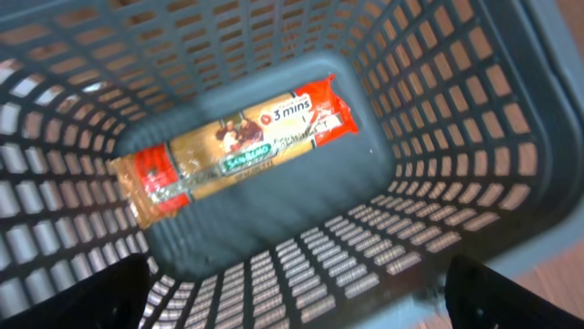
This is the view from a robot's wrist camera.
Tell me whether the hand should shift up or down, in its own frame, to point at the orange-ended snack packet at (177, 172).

down

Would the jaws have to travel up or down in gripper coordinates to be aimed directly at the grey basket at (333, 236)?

down

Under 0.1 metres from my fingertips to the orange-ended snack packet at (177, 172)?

no

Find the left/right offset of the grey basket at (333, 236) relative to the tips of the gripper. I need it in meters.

right: 0.047 metres

